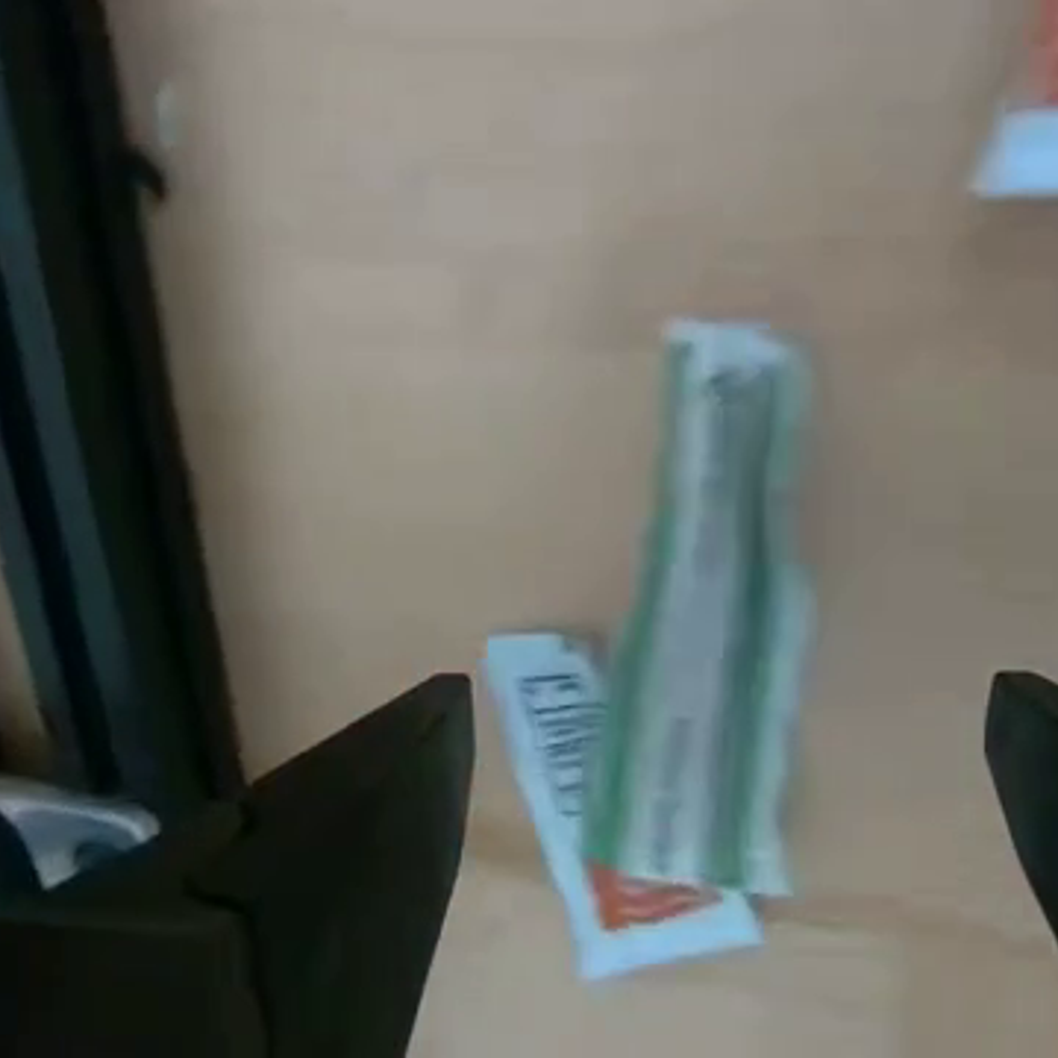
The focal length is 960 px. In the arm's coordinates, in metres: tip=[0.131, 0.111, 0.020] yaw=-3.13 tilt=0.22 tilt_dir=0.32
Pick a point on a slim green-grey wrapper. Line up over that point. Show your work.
Slim green-grey wrapper: pixel (703, 601)
Going straight down, the gripper lands at: (756, 569)
Offset right in the image ≈ -0.008 m
Offset up in the image ≈ -0.005 m
Image right, in the arm's axes = (cos(yaw), sin(yaw)) = (cos(-3.13), sin(-3.13)) = (-1.000, -0.012)
Image up, in the arm's axes = (-sin(yaw), cos(yaw)) = (0.012, -1.000)
Move = offset right × image right + offset up × image up = -0.008 × (-1.000, -0.012) + (-0.005) × (0.012, -1.000) = (0.008, 0.005) m
Target = tip + move = (0.131, 0.111) + (0.008, 0.005) = (0.139, 0.116) m
Length of the move = √(0.008² + 0.005²) = 0.009 m
Already lined up (within 0.02 m)? 0.009 < 0.02, so yes
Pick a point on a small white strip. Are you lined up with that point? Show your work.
Small white strip: pixel (574, 794)
Going straight down, the gripper lands at: (756, 569)
Offset right in the image ≈ -0.027 m
Offset up in the image ≈ -0.042 m
Image right, in the arm's axes = (cos(yaw), sin(yaw)) = (cos(-3.13), sin(-3.13)) = (-1.000, -0.012)
Image up, in the arm's axes = (-sin(yaw), cos(yaw)) = (0.012, -1.000)
Move = offset right × image right + offset up × image up = -0.027 × (-1.000, -0.012) + (-0.042) × (0.012, -1.000) = (0.026, 0.042) m
Target = tip + move = (0.131, 0.111) + (0.026, 0.042) = (0.157, 0.153) m
Length of the move = √(0.026² + 0.042²) = 0.049 m
Lined up (within 0.02 m)? 0.049 ≥ 0.02, so no
